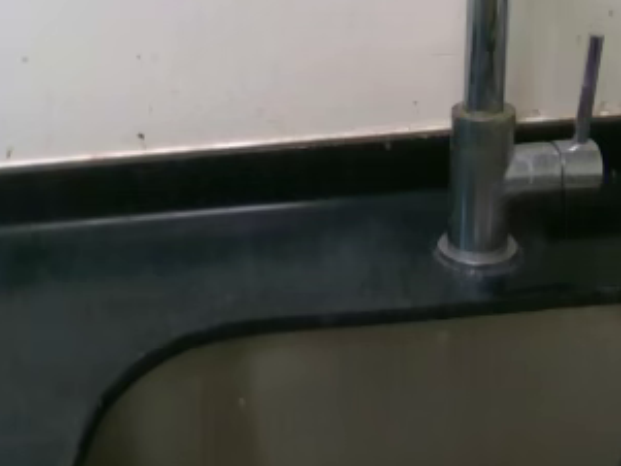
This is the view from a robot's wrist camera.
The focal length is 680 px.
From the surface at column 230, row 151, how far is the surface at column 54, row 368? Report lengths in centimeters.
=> about 17.6 cm
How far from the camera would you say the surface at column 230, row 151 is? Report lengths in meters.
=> about 0.432 m
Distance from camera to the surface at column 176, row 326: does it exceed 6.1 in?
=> yep
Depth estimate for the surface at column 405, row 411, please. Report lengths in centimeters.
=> about 29.4 cm
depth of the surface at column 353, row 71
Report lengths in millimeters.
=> about 416 mm
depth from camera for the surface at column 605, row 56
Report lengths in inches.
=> about 15.9 in
